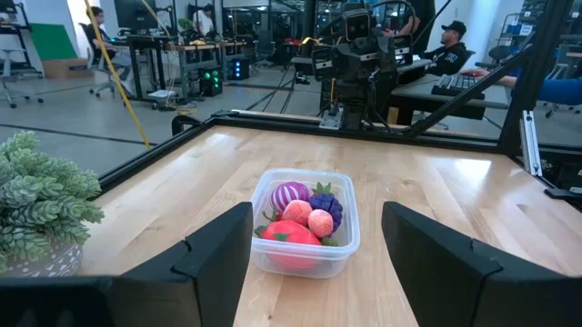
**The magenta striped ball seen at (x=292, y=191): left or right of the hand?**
Left.

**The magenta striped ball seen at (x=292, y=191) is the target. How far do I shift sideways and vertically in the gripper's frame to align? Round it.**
0.01 metres left and 0.10 metres down.

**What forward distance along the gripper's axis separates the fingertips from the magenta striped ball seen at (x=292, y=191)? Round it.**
0.25 metres.

